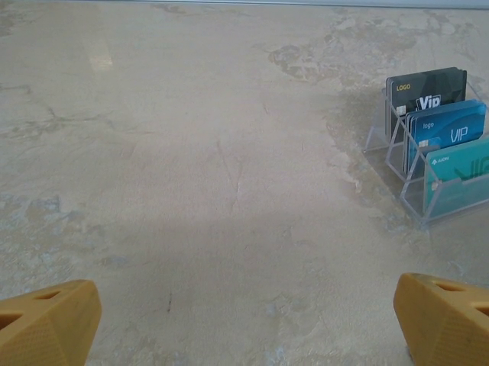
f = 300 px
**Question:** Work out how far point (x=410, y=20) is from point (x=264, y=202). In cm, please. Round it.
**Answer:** 46 cm

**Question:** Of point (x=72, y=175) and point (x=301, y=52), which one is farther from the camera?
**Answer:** Point (x=301, y=52)

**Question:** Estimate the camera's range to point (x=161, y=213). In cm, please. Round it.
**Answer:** 25 cm

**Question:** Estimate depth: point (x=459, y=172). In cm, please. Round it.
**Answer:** 26 cm

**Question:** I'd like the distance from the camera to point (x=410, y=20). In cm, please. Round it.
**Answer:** 50 cm

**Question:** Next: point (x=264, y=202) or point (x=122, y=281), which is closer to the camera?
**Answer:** Point (x=122, y=281)

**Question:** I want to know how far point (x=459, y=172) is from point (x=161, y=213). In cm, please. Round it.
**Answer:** 26 cm

